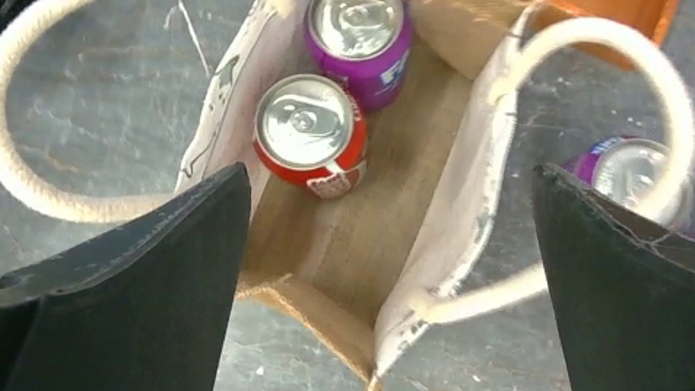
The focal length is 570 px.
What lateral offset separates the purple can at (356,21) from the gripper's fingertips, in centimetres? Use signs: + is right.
-2.0
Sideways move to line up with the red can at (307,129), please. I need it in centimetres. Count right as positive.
-4.7
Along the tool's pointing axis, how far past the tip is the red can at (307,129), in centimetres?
11.1
